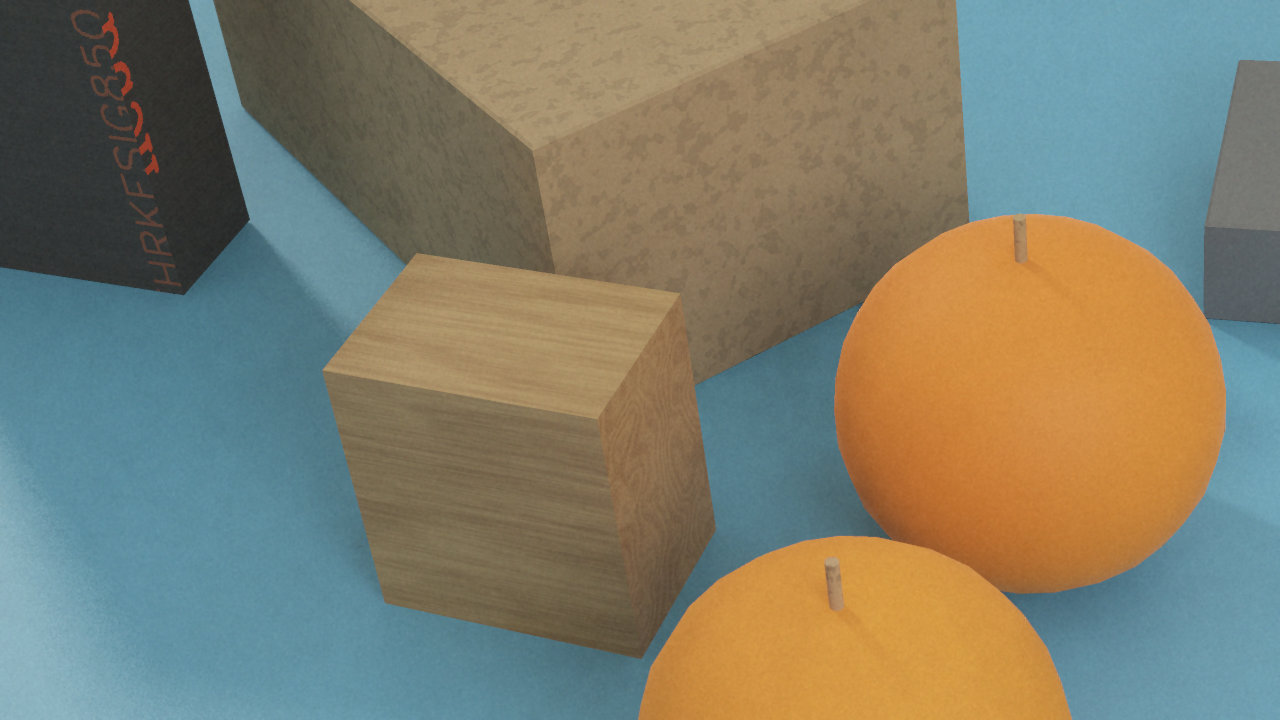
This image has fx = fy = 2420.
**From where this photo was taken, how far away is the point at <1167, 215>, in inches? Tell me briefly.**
I'd say 24.0 inches.

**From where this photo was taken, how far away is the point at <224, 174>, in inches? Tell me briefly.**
I'd say 25.5 inches.

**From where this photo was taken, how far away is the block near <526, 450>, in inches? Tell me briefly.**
I'd say 19.0 inches.

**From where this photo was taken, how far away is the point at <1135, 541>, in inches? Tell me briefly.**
I'd say 18.8 inches.

